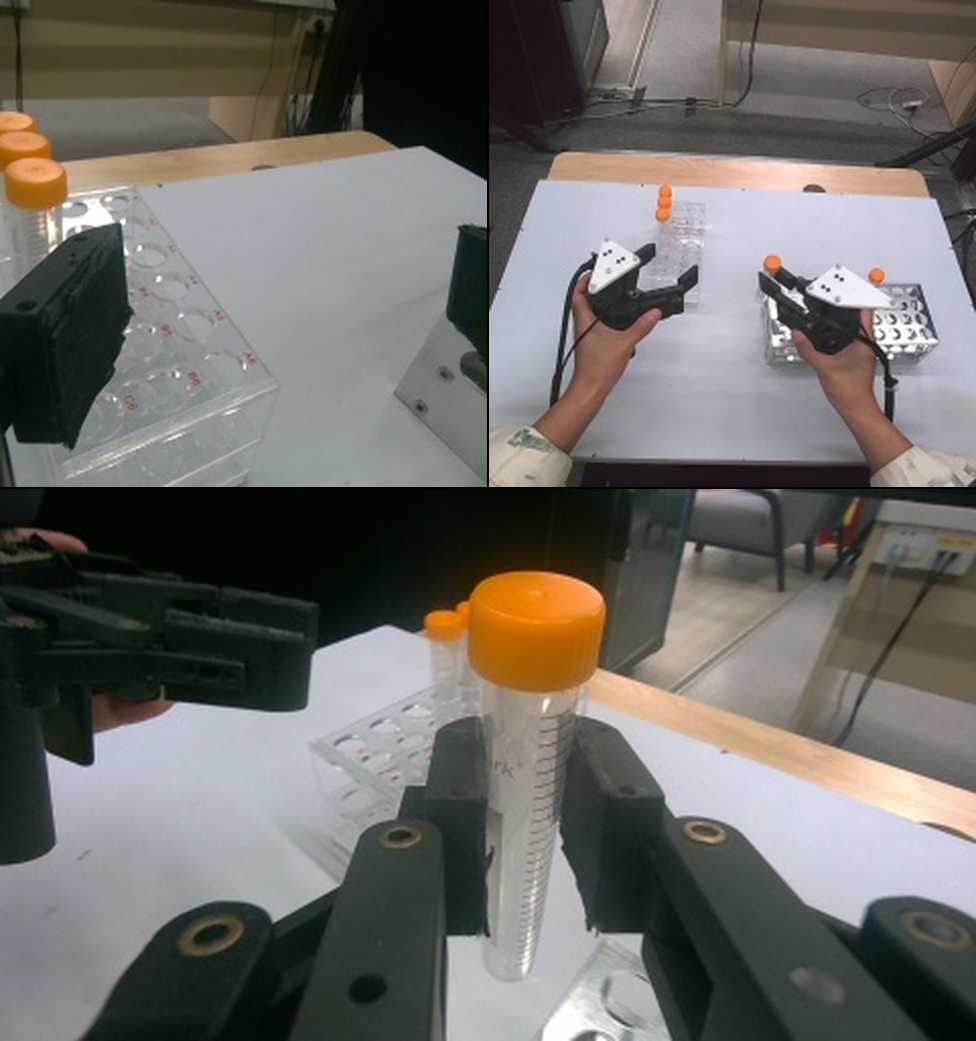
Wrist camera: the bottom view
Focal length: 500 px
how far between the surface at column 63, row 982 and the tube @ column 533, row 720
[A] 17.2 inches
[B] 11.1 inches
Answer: B
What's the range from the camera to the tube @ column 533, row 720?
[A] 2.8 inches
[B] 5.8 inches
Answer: A
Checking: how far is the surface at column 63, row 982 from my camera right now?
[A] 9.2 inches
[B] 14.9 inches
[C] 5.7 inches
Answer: A
